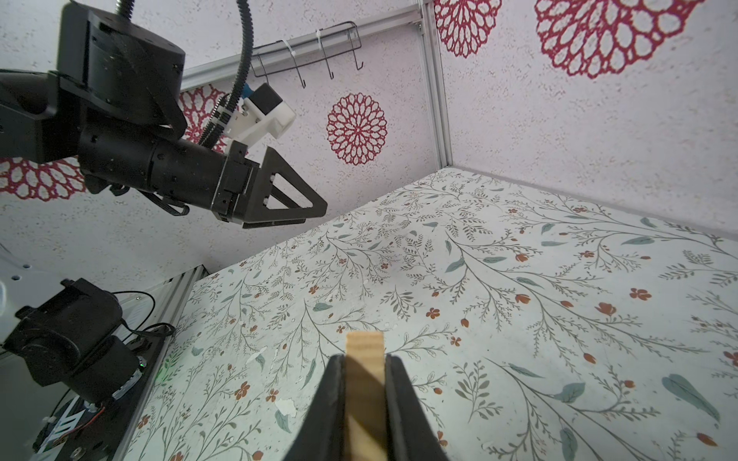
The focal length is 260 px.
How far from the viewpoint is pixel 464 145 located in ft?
2.340

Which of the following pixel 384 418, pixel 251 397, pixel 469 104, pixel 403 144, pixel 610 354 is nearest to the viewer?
pixel 384 418

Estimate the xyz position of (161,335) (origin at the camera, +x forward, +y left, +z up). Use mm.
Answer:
(435, 346, -177)

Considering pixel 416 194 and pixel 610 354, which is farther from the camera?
pixel 416 194

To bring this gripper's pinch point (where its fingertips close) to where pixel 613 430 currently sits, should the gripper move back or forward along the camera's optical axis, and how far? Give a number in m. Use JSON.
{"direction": "forward", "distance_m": 0.097}

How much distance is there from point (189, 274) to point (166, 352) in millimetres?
262

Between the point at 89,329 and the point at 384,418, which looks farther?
the point at 89,329

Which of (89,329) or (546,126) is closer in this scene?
(89,329)

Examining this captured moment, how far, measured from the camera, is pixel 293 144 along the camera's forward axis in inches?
25.41

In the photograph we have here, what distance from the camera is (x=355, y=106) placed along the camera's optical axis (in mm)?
669

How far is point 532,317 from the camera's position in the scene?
0.931 ft

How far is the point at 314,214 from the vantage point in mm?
267

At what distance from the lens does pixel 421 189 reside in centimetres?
66.1

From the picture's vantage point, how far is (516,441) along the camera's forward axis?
0.202 meters

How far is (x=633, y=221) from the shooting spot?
0.357 m

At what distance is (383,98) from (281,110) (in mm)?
462

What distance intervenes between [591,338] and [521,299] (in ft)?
0.227

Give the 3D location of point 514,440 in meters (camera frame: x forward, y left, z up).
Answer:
(0.202, -0.117, -0.160)

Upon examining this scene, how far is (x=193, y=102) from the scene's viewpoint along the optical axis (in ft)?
1.785

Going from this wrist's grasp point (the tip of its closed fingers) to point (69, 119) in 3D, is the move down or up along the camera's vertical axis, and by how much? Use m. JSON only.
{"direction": "up", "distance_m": 0.129}

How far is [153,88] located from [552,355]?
0.406 m

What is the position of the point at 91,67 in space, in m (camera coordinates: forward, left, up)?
(0.185, 0.198, 0.106)

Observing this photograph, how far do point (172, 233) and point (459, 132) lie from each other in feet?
2.546

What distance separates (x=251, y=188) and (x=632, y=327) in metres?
0.377

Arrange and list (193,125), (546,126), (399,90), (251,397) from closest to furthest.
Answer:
(251,397) < (546,126) < (193,125) < (399,90)

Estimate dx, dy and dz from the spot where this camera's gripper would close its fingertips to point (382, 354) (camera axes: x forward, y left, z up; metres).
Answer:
(-0.006, -0.007, 0.009)

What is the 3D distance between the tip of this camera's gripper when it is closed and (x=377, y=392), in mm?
15
